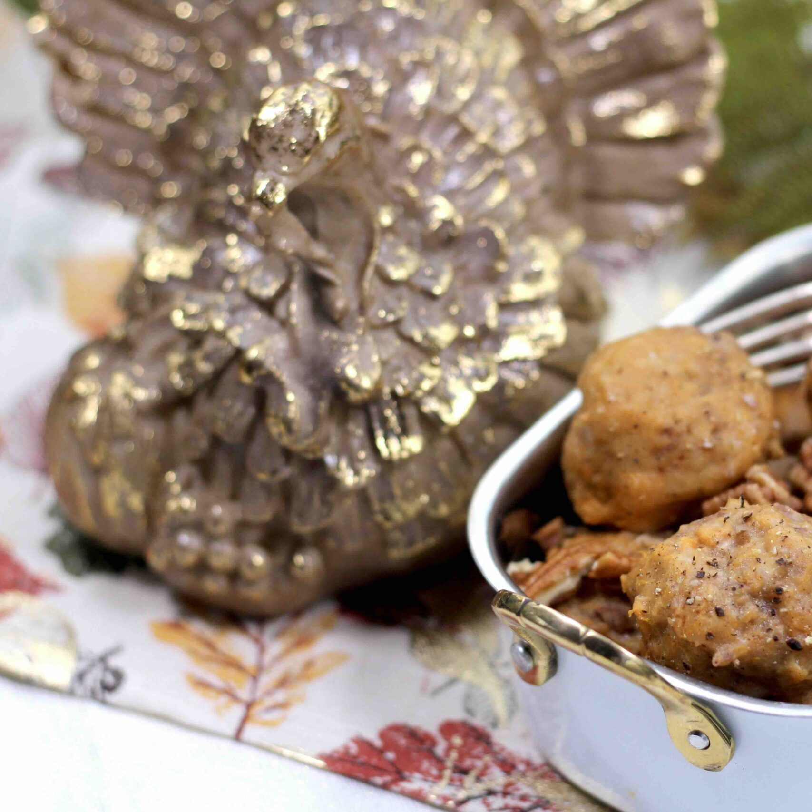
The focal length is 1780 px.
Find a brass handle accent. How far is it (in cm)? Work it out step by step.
Pixel: (618, 660)
Opposite edges: (491, 601), (734, 750)
Apparent span = √((734 - 491)² + (750 - 601)²) = 285 px
True span ≈ 4.6 cm
Depth = focal length · true span / apparent span = 1780 · 4.6 / 285 = 28.7 cm
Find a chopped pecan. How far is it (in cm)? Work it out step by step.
Pixel: (582, 564)
Opposite edges: (521, 588), (653, 536)
Apparent span = √((653 - 521)² + (588 - 536)²) = 142 px
True span ≈ 2.5 cm
Depth = focal length · true span / apparent span = 1780 · 2.5 / 142 = 31.3 cm
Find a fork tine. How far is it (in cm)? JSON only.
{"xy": [773, 305], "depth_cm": 37.0}
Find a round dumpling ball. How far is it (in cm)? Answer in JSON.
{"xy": [751, 600], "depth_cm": 28.4}
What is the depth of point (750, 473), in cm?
32.1
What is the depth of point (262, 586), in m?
0.347
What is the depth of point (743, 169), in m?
0.469
